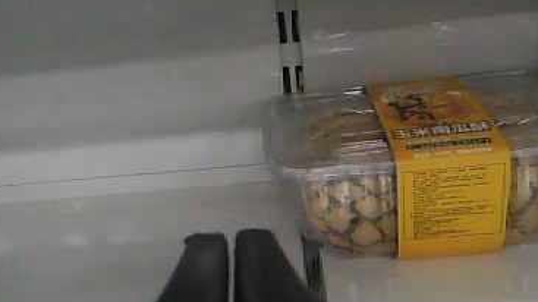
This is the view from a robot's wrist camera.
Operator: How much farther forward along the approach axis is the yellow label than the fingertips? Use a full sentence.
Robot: The along-axis distance from the fingertips to the yellow label works out to 0.318 metres.
